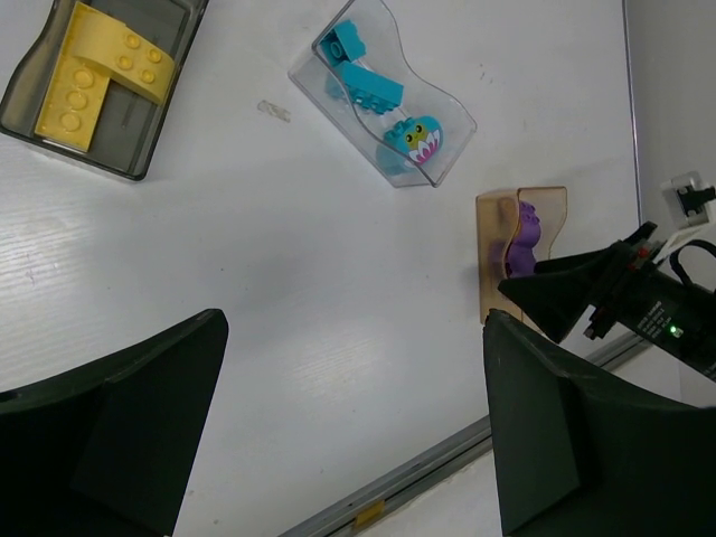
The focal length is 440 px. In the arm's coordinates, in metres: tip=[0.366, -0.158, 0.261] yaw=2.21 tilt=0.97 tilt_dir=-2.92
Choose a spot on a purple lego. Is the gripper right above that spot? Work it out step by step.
Purple lego: pixel (520, 263)
Where the gripper would land: (201, 283)
Gap right in the image ≈ 0.341 m
Gap up in the image ≈ 0.018 m
Image right, in the arm's axes = (cos(yaw), sin(yaw)) = (cos(2.21), sin(2.21)) = (-0.597, 0.803)
Image up, in the arm's axes = (-sin(yaw), cos(yaw)) = (-0.803, -0.597)
Move = gap right · image right + gap up · image up = 0.341 · (-0.597, 0.803) + 0.018 · (-0.803, -0.597) = (-0.218, 0.263) m
Target = tip + move = (0.366, -0.158) + (-0.218, 0.263) = (0.148, 0.105) m
Distance to move = √((-0.218)² + 0.263²) = 0.342 m
Lined up (within 0.02 m)? 0.342 ≥ 0.02, so no
